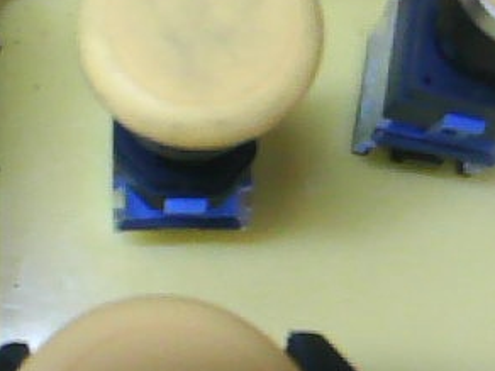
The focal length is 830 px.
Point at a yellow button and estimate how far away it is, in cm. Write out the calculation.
Position in the image: (199, 16)
Edge pixels: (80, 33), (321, 33)
Size in pixels = 321 − 80 = 241 px
True size ≈ 3.6 cm
Depth = focal length × true size ÷ size in pixels = 830 × 3.6 ÷ 241 = 12.4 cm
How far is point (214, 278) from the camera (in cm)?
19.2
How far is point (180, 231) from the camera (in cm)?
19.5
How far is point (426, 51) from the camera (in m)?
0.165
